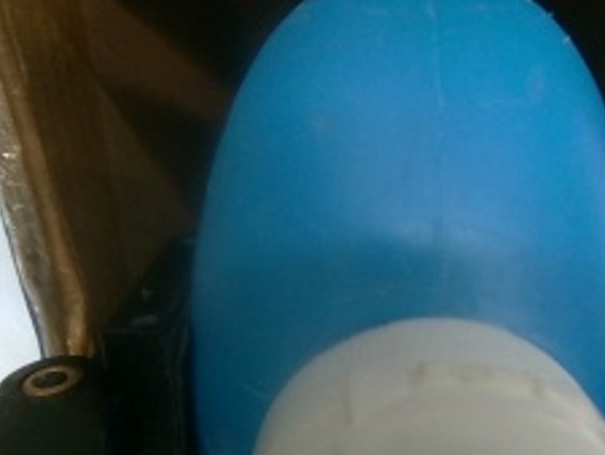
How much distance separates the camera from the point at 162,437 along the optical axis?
75mm

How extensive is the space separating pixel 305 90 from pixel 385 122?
0.036 ft

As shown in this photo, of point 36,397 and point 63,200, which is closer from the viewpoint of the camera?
point 36,397

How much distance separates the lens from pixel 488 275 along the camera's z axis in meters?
0.068

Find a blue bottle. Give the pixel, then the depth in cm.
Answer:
(420, 216), 6.7 cm

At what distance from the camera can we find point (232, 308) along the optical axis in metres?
0.074

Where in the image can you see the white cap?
(447, 442)

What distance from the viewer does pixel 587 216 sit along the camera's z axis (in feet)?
0.233

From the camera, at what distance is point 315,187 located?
6.9 cm

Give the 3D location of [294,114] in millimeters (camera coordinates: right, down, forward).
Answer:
(-1, -14, 72)

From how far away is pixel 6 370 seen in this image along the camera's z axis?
0.281m

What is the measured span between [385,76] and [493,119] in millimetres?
14

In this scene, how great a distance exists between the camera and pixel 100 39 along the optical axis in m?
0.106

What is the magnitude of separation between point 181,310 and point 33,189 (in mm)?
28

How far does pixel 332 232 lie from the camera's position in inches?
2.70

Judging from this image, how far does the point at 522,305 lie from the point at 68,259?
0.191 ft

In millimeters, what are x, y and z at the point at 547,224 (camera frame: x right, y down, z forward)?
(30, 0, 69)
